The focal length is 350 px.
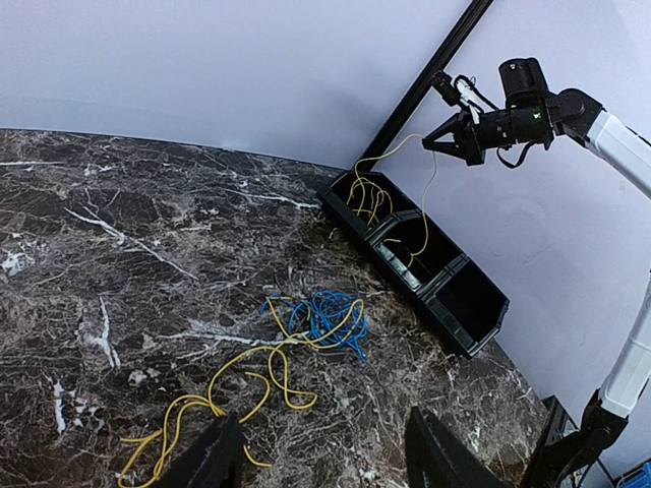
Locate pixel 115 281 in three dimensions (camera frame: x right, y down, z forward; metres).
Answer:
(-0.190, 0.034, 0.291)

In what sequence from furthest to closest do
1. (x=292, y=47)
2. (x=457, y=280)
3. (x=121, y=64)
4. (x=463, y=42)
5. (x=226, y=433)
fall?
(x=463, y=42) → (x=457, y=280) → (x=292, y=47) → (x=121, y=64) → (x=226, y=433)

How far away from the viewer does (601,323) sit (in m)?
0.519

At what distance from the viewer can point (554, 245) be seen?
1.940ft

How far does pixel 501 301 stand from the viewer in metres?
0.569

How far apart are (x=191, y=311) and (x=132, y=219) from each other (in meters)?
0.135

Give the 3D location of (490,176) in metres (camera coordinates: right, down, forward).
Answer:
(0.377, -0.150, 0.684)

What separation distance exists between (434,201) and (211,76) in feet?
1.822

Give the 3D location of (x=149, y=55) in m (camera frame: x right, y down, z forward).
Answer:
(-0.244, -0.276, 0.416)

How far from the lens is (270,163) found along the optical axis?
642mm

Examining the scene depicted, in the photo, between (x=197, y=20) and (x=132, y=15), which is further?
(x=197, y=20)

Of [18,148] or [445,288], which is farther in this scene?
[445,288]

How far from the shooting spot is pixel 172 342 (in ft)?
0.926

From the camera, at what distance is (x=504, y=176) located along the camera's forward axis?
66.3cm

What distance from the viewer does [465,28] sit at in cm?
66.9

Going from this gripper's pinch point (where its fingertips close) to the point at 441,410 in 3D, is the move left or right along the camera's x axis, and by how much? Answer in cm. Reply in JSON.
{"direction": "right", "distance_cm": 15.7}

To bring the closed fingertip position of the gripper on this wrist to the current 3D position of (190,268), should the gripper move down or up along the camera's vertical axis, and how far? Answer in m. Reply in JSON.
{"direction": "up", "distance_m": 0.029}

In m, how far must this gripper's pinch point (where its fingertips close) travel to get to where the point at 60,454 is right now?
0.208

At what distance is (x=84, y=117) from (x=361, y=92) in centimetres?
55.3

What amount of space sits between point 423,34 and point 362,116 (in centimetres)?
24.6

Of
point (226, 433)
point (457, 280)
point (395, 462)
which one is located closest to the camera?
point (226, 433)

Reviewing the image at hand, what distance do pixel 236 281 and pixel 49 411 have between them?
239 millimetres

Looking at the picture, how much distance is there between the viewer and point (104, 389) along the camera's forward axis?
216 millimetres

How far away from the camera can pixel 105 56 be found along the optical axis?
37.7cm

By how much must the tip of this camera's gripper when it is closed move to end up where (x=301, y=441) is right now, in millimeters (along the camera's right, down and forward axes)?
(-16, 119, 182)

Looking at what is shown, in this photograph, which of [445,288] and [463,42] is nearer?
[445,288]

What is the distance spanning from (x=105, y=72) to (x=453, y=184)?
717 millimetres
